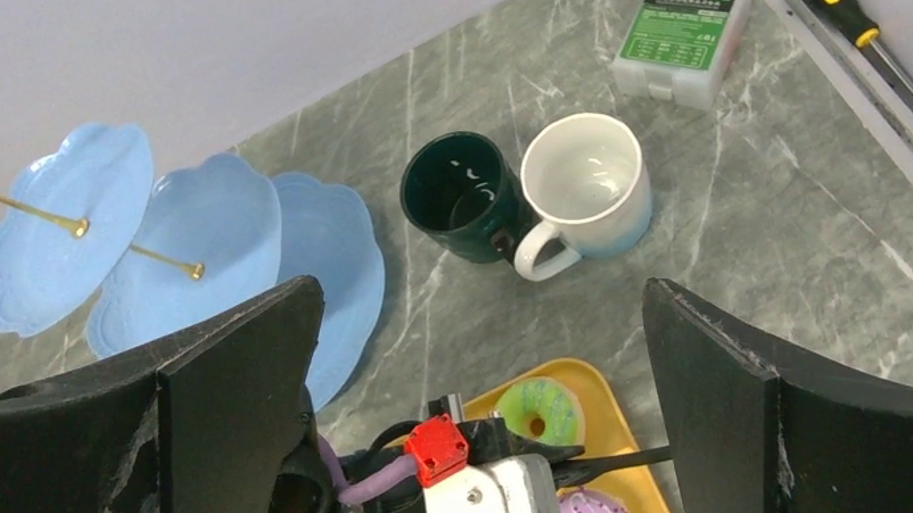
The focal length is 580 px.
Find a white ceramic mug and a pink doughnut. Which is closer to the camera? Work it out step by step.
White ceramic mug: at (584, 175), depth ≈ 45.6 cm
Pink doughnut: at (588, 509), depth ≈ 37.1 cm
Depths: 37.1 < 45.6
Closer to the camera: pink doughnut
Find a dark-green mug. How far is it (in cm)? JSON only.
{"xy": [455, 208], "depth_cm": 52.0}
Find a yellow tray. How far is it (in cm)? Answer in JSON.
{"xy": [627, 484], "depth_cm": 39.5}
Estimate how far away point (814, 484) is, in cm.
7.4
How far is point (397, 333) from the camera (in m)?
0.510
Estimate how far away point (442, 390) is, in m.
0.474
